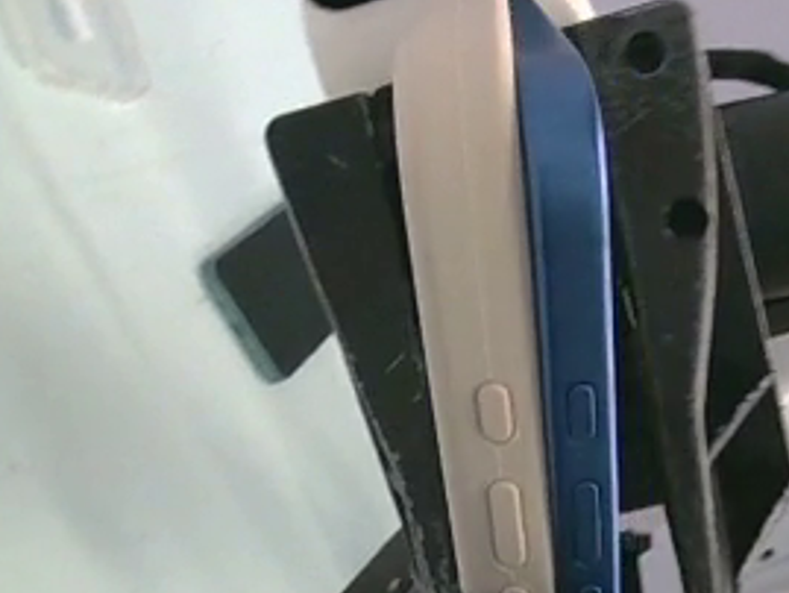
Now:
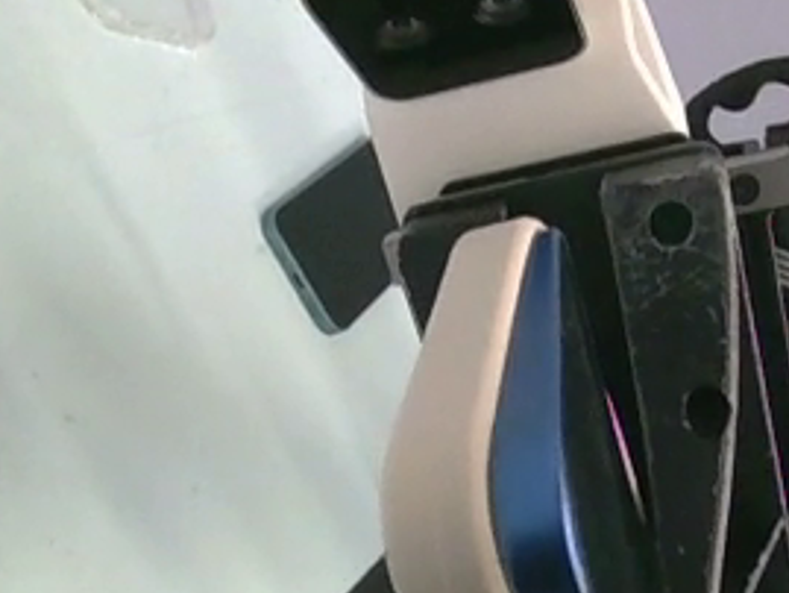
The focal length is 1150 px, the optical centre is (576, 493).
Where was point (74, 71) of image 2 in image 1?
[10, 124]
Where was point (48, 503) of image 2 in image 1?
out of view
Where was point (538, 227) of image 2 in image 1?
moved
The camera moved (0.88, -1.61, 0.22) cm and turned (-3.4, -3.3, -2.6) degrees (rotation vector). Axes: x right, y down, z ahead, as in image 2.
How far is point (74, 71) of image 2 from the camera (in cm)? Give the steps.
Same point in image 1: (10, 124)
Lens distortion: small
With the camera's turn undone = (10, 124) rotated by (3.4, 3.3, 2.6) degrees = (98, 34)
Parallax in y = 34 - 71 = -37 px
Pixels from centre = 34 - 493 = -459 px
Depth = (focal length * move down - pixels from centre * move ahead) / parallax = (1150 * (-1.61) - (-459) * 0.22) / (-37) = (-1851.5 - (-100.98)) / (-37) = -1750.52 / (-37) = 47.3 cm
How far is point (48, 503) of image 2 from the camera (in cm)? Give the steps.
Same point in image 1: out of view, so can't triangulate
Depth by eye ~ 41.5 cm
